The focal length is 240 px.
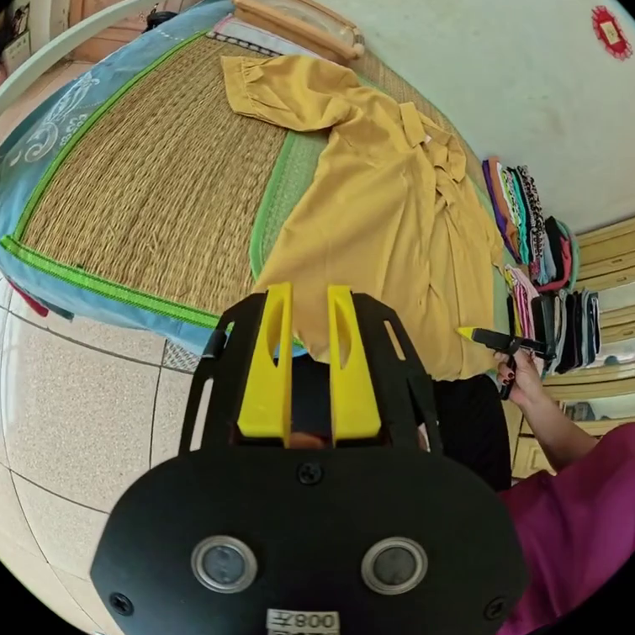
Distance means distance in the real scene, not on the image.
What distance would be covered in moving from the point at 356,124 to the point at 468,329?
0.52 m

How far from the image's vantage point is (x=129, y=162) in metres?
0.20

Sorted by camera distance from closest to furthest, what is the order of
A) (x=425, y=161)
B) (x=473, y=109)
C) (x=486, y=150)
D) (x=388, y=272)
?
(x=388, y=272) → (x=425, y=161) → (x=473, y=109) → (x=486, y=150)

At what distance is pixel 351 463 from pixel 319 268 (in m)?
0.30

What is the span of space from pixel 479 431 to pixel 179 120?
3.062 ft

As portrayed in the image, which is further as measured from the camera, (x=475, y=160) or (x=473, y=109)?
(x=475, y=160)

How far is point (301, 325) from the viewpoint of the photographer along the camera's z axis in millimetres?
296

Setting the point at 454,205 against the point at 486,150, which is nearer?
the point at 454,205

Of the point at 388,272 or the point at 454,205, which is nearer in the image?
the point at 388,272

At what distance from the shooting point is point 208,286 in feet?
0.85

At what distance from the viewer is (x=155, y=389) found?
71.2 centimetres

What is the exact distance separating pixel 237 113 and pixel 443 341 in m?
0.60

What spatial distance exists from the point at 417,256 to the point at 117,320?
53.1cm

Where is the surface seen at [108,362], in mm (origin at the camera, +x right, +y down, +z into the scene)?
(-733, 178, 632)

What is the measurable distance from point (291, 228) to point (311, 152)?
176 millimetres

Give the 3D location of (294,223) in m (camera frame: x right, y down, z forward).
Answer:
(-0.032, -0.133, 0.318)

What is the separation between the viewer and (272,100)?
0.31m

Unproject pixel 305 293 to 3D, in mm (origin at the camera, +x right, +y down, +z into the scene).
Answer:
(-16, -32, 313)

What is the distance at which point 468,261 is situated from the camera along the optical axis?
24.08 inches

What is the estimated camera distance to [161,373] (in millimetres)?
729

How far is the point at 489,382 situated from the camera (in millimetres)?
619

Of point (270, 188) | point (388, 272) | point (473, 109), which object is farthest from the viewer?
point (473, 109)

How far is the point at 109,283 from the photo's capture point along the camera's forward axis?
0.20 metres
